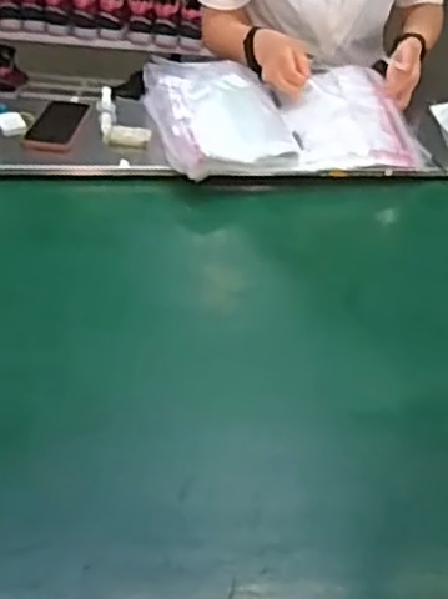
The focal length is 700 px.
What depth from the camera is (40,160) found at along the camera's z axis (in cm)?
114.5

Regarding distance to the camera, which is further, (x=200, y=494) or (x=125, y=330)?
(x=125, y=330)

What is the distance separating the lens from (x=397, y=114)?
1200 millimetres

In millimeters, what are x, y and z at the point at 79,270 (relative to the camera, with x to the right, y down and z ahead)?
(-186, -32, 952)

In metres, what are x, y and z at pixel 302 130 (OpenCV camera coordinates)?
(0.129, -0.262, 1.165)

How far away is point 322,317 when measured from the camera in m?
0.887

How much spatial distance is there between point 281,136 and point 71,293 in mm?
401

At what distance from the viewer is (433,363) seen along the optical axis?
813 mm

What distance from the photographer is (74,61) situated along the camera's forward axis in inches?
96.93

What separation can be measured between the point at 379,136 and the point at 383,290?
33.5 cm

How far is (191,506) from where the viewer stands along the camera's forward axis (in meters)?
0.661

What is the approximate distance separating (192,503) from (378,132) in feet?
2.300

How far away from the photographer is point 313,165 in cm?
109.7

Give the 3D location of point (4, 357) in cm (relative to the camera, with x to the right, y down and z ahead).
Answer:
(-24.3, 6.9, 80.8)

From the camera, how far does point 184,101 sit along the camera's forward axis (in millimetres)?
1142

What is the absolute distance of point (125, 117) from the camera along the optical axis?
4.027 ft

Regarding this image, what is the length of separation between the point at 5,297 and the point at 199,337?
0.240 metres

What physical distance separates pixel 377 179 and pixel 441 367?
421mm

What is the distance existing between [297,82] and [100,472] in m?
0.775

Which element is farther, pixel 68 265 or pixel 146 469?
pixel 68 265
